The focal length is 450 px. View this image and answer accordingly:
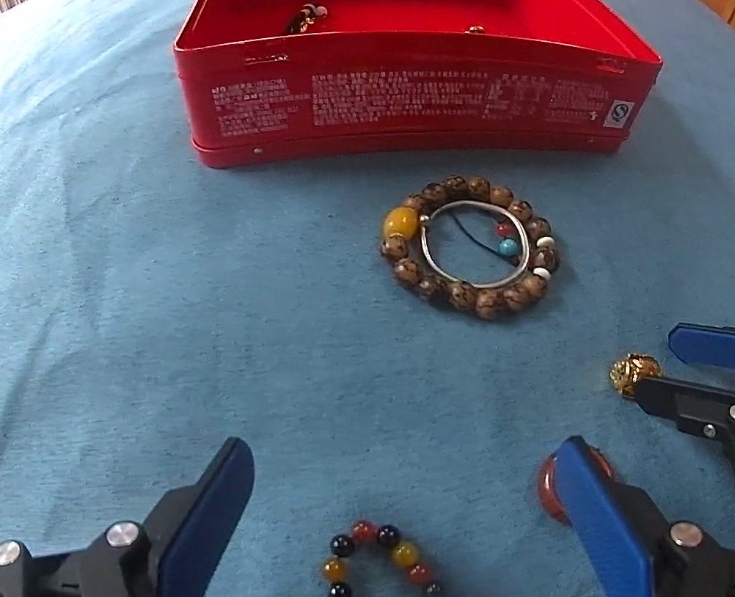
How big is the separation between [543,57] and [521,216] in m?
0.080

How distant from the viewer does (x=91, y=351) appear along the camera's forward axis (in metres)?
0.159

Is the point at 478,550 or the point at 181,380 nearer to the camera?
the point at 478,550

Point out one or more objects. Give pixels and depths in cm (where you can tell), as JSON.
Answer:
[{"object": "open red tin box", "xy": [415, 96], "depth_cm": 19.4}, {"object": "red-brown ring", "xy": [550, 485]}, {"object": "brown bead bracelet", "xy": [472, 247]}, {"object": "gold ornament", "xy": [631, 375], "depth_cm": 15.4}, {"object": "blue cloth", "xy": [73, 287], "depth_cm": 17.4}]

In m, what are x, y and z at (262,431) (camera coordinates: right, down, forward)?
(-0.037, 0.045, 0.148)

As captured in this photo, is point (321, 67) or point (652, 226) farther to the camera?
point (652, 226)

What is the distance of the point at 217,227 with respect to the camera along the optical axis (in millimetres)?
192

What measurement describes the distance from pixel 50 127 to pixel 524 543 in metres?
0.361

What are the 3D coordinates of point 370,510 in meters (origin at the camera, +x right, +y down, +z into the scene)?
(0.000, 0.069, 0.136)

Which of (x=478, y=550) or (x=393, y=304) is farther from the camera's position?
(x=393, y=304)

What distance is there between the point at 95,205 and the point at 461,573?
0.231 metres

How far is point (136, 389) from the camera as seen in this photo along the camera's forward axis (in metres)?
0.153

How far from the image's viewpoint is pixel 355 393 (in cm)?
15.6

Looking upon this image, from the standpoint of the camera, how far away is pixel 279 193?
8.03 inches

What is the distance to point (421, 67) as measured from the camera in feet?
0.592

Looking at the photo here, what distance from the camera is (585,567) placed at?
0.407 feet

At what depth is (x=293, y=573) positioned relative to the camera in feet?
0.407

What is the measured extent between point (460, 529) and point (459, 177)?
14.8 centimetres
